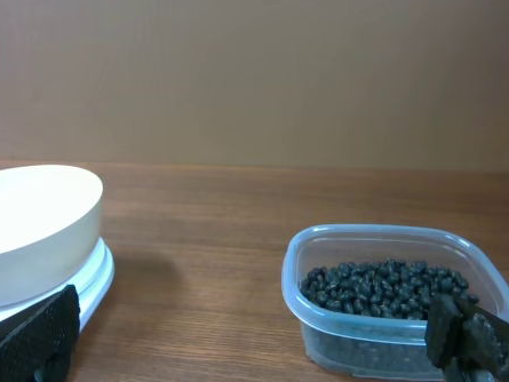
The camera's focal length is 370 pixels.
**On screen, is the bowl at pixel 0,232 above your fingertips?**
yes

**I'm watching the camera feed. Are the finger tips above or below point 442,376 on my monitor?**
above

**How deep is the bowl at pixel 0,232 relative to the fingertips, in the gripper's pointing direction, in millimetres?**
about 247 mm

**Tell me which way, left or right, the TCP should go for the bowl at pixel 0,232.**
left

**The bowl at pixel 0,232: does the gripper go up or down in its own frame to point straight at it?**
down

